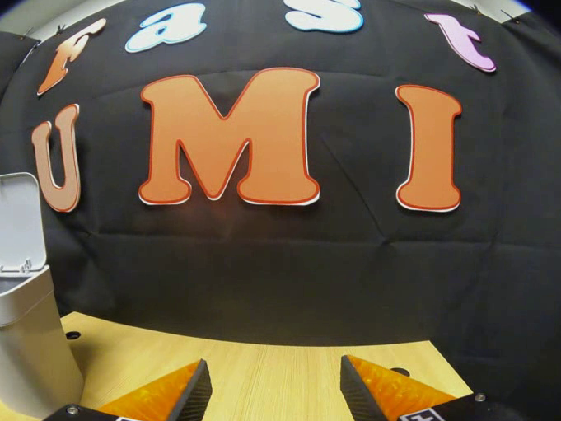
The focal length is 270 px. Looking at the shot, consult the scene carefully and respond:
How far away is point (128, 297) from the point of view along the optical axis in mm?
542

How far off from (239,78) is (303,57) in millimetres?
136

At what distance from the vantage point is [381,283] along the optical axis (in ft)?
1.651

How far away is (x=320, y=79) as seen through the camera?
1.441 feet

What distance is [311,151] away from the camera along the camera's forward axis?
459mm

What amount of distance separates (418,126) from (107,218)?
0.687 m

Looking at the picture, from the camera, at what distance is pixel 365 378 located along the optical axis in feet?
0.330

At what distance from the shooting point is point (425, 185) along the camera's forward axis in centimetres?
46.0

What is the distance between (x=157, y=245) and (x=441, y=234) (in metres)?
0.597

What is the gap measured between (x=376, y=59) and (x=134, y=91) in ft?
1.656

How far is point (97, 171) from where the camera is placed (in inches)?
18.90

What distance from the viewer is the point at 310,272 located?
50.4 centimetres

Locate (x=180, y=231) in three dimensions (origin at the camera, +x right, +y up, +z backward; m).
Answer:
(-0.198, -0.043, -0.497)

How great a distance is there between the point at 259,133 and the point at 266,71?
0.149 meters

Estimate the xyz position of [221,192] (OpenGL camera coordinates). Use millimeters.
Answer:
(-108, 39, -477)

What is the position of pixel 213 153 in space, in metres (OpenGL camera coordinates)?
(-0.120, 0.121, -0.463)

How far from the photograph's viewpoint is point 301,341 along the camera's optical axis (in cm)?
54.5

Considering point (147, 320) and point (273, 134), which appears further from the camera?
point (147, 320)

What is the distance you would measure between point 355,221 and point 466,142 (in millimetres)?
323
